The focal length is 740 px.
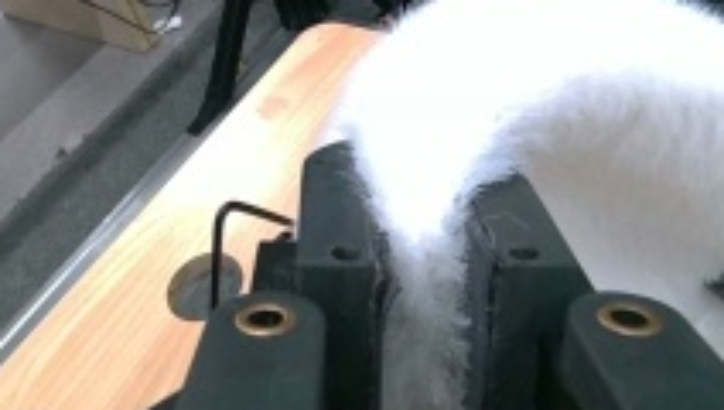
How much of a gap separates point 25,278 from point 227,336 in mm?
1371

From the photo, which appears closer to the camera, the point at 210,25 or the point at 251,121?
the point at 251,121

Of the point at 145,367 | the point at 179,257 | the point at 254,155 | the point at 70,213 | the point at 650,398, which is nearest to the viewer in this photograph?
the point at 650,398

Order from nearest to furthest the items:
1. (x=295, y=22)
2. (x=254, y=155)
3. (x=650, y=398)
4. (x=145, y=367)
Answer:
(x=650, y=398), (x=145, y=367), (x=254, y=155), (x=295, y=22)

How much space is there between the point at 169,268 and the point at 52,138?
1194mm

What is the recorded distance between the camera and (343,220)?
0.09m

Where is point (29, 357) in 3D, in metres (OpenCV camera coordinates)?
(-0.204, 0.093, 0.450)

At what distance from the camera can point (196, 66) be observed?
1.59 meters

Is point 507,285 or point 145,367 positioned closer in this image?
point 507,285

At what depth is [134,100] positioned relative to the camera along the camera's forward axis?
155.8cm

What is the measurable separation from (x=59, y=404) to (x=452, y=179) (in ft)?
1.29

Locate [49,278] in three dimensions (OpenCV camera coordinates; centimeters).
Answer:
(-55.3, 13.0, 129.2)

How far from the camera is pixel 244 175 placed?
1.677 ft

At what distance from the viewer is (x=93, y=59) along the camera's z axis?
5.523ft

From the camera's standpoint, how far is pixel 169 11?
174.3 centimetres

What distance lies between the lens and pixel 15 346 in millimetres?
1213

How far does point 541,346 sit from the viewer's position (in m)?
0.08

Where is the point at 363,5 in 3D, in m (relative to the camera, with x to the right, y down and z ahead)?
(0.002, -0.459, 1.682)

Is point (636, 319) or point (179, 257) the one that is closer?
point (636, 319)

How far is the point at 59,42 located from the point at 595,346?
1.89 metres

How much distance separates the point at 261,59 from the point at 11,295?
673 millimetres

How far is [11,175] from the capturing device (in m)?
1.48

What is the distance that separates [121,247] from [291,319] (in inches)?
17.62
